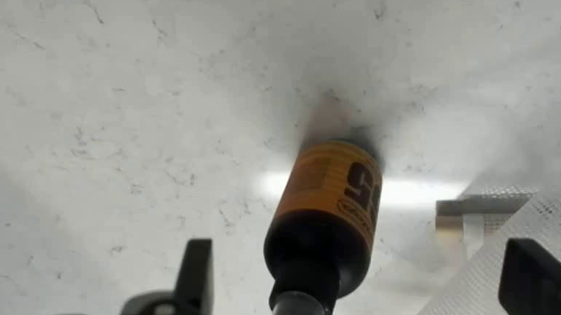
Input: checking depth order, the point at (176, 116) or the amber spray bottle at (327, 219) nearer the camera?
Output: Pretty sure it's the amber spray bottle at (327, 219).
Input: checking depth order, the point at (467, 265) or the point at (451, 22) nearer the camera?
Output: Pretty sure it's the point at (451, 22).
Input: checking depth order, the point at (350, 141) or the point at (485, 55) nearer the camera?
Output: Pretty sure it's the point at (485, 55).
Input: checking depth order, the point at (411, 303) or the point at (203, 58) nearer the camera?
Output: Pretty sure it's the point at (203, 58).
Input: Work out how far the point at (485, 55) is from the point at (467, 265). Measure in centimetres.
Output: Estimated: 12.2 cm.
